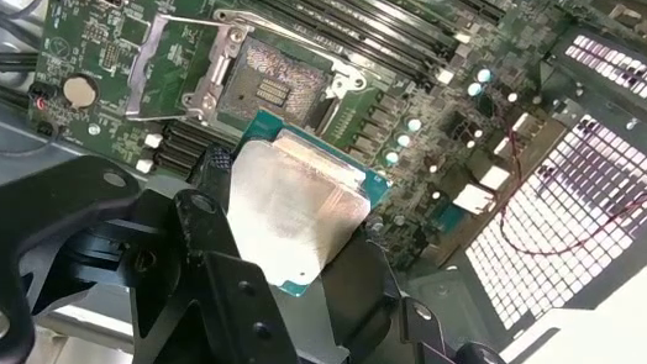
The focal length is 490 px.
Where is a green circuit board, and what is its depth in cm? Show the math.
Position in the image: (445, 28)
Edges: (33, 104), (547, 104)
Span in pixels = 547 - 33 = 514 px
Real span ~ 32.9 cm
Depth = focal length * real span / span in pixels = 490 * 32.9 / 514 = 31.4 cm
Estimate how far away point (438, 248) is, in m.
0.354
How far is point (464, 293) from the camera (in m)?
0.314
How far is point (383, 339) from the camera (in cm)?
11.2
